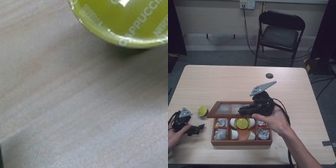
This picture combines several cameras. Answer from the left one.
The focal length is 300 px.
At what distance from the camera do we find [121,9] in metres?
0.10

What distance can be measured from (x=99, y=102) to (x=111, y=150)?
0.02 meters

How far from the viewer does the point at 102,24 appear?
0.319ft

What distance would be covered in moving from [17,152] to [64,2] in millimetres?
68

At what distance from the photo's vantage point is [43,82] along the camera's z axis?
0.12m

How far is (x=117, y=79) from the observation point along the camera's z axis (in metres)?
0.12

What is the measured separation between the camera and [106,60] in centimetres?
12.0

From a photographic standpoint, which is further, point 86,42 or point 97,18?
point 86,42

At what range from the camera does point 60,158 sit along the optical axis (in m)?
0.10

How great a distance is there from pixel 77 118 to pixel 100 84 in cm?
1.6

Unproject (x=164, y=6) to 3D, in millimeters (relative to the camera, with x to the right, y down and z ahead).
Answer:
(24, -23, 90)

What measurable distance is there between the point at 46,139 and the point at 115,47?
1.80 inches

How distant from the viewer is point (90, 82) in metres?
0.12

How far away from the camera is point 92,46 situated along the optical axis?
0.12 m

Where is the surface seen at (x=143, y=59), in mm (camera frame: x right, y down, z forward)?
(24, -10, 119)

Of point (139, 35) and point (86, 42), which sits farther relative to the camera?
point (86, 42)

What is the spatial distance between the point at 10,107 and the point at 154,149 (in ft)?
0.18

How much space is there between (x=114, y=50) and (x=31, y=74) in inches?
1.34

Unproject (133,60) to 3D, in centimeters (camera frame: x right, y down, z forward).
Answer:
(2.0, -0.9, 11.9)

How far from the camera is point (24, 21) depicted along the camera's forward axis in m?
0.13

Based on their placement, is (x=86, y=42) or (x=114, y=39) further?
(x=86, y=42)
